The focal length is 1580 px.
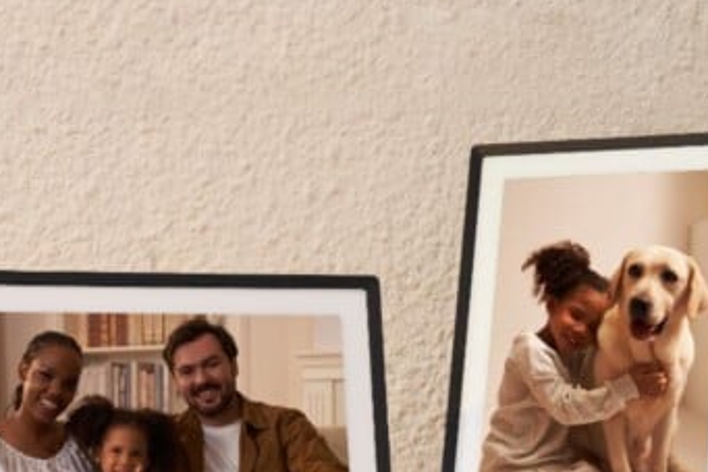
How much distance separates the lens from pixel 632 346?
1080mm

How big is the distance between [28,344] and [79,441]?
7 cm

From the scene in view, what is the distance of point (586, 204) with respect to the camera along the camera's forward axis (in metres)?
1.12

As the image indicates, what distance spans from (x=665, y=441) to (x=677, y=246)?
13 centimetres

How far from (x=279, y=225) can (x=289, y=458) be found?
11.1 inches

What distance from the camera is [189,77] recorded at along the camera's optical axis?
1273mm

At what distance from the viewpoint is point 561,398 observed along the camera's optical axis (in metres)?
1.08

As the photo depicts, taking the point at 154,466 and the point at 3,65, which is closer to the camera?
the point at 154,466

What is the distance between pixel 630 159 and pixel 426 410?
270mm

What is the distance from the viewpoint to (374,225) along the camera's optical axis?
1.27 meters

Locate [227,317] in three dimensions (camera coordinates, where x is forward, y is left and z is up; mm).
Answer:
(1046, 84, -54)

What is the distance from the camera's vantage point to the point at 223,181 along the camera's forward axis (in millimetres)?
1267

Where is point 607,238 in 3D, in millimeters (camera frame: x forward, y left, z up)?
(1107, -175, -2)

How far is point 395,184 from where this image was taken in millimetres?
1274

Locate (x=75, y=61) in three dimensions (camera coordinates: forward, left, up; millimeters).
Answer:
(1269, 223, 139)

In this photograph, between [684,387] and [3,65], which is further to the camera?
[3,65]

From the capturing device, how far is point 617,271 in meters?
1.10

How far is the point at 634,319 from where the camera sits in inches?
42.7

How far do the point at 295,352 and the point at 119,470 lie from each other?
0.14 m

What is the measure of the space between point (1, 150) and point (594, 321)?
1.62 feet
